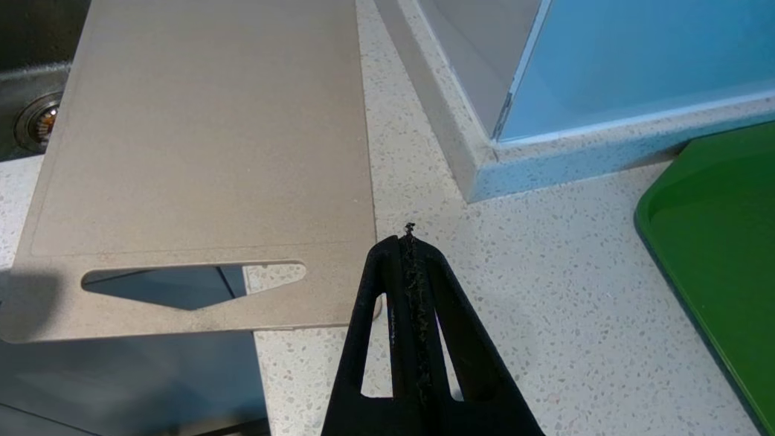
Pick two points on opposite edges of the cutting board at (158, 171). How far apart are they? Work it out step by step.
Real size ≈ 25.0 cm
Edges: (41, 171), (369, 171)
Size in pixels = 369 − 41 = 328 px
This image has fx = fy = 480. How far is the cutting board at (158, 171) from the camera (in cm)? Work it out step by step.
Depth = focal length × real size ÷ size in pixels = 480 × 25.0 ÷ 328 = 36.6 cm
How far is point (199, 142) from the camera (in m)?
0.376
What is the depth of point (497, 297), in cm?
32.7
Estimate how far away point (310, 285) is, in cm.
32.5
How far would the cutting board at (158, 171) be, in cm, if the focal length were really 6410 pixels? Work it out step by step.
Depth = focal length × real size ÷ size in pixels = 6410 × 25.0 ÷ 328 = 488.6 cm
